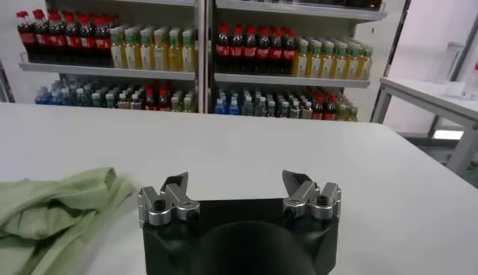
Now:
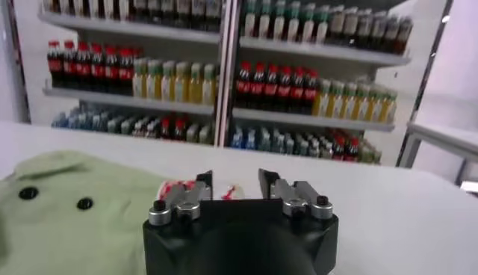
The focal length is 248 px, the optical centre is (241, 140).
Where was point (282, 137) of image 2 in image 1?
[264, 98]
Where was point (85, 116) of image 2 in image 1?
[68, 90]
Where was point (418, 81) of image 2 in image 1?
[392, 37]
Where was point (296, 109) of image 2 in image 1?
[276, 70]
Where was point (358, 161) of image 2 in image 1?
[336, 117]
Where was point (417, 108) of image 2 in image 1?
[390, 63]
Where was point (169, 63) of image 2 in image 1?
[147, 30]
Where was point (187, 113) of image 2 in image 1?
[170, 81]
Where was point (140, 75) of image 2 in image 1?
[117, 43]
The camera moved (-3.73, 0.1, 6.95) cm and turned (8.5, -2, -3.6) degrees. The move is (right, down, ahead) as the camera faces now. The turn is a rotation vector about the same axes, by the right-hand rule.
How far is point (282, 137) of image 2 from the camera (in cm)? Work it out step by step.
Same point in image 1: (264, 98)
Lens distortion: small
Without the rotation = (264, 98) rotated by (-8.5, 2, 3.6) degrees = (274, 137)
Disparity in x = 274 - 282 = -8 px, too small to triangulate
Estimated depth ≈ 136.7 cm
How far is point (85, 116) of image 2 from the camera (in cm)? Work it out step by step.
Same point in image 1: (68, 90)
Lens distortion: small
Without the rotation = (68, 90) rotated by (-8.5, 2, 3.6) degrees = (86, 118)
Disparity in y = 118 - 116 = 2 px, too small to triangulate
Estimated depth ≈ 133.4 cm
